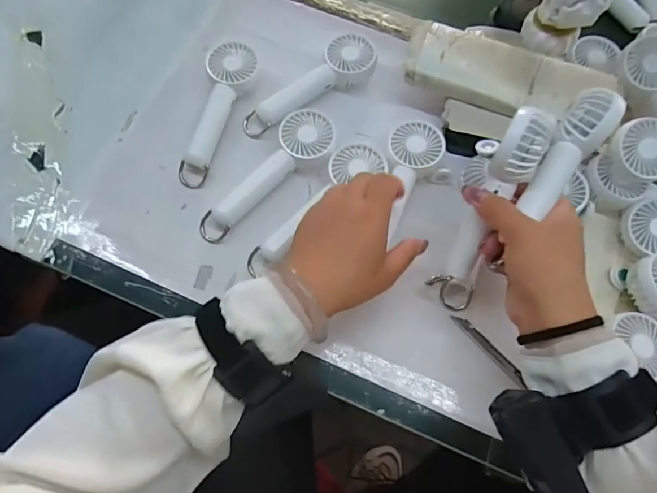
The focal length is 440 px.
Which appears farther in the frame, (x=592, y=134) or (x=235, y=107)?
(x=235, y=107)

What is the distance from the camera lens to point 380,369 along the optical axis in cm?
38.1

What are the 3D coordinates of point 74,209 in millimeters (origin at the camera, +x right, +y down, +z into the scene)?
(-247, -36, 427)

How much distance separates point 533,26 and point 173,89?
1.197ft

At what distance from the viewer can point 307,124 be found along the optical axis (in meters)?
0.438

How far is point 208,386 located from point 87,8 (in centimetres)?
49.2

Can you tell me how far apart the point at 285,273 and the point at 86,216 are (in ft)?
0.778

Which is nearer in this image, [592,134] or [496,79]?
[592,134]

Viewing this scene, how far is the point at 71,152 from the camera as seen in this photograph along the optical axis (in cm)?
45.4

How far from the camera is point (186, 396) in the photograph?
276mm

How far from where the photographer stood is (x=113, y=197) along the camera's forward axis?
432 millimetres

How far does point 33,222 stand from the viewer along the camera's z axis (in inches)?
16.48

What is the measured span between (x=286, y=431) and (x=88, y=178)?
0.363 m

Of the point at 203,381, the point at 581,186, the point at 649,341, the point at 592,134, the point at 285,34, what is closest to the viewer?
the point at 203,381

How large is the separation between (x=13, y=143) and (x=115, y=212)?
14.0 centimetres

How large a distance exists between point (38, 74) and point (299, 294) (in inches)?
16.42

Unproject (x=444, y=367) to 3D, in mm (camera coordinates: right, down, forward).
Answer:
(102, 106, 385)

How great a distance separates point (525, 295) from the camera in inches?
12.00

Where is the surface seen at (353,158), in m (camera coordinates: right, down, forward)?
(0.024, -0.086, 0.428)

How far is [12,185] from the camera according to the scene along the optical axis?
43.4cm

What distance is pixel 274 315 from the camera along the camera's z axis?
0.298m

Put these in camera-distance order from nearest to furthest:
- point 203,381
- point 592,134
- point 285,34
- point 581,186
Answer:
point 203,381, point 592,134, point 581,186, point 285,34
